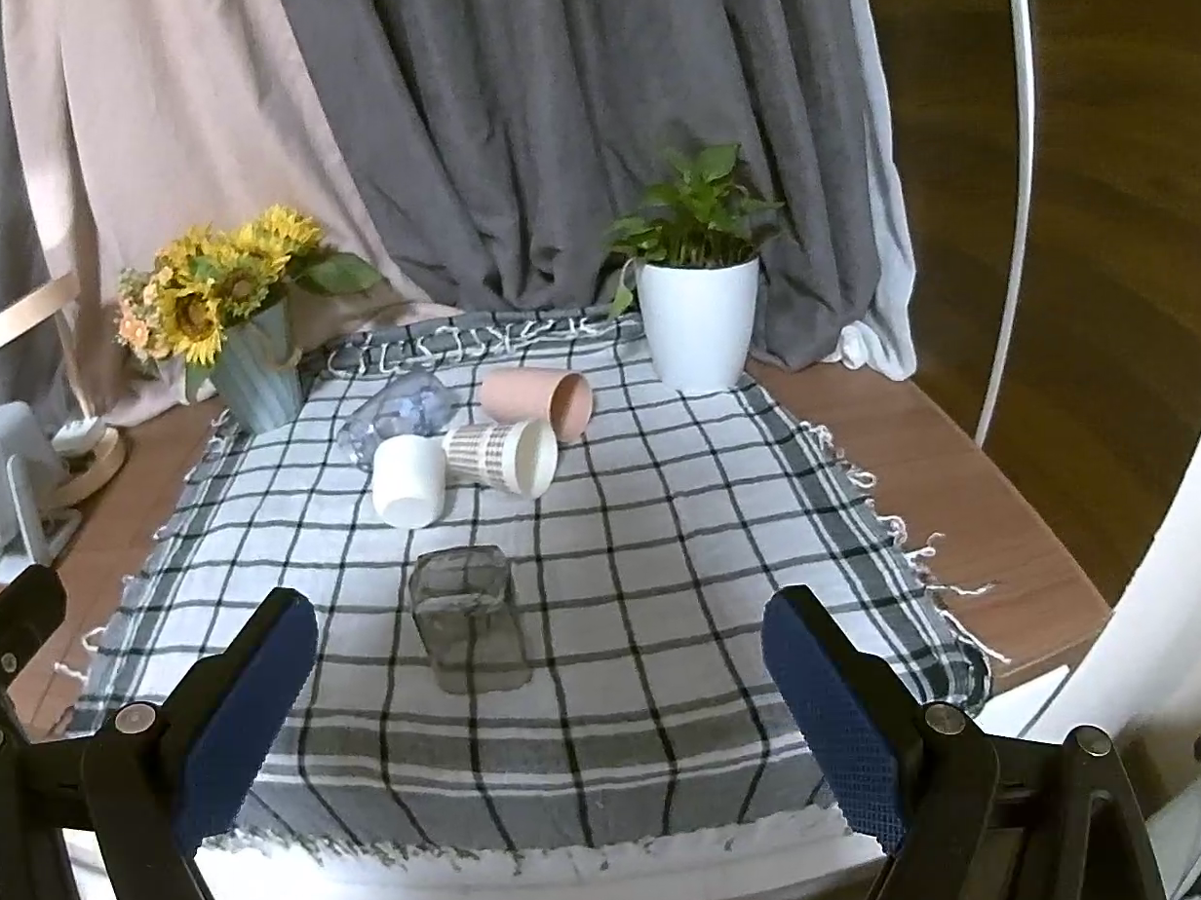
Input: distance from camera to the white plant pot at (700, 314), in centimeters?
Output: Around 60.5 centimeters.
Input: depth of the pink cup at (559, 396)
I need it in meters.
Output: Somewhere near 0.634 meters.
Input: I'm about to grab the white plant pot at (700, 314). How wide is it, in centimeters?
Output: The white plant pot at (700, 314): about 12.0 centimeters.
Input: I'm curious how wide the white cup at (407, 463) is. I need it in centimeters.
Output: Looks like 6.3 centimeters.
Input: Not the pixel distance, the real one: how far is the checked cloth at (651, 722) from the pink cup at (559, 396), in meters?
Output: I get 0.369 meters.
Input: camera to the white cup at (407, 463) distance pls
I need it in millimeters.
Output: It's roughly 516 millimeters from the lens.
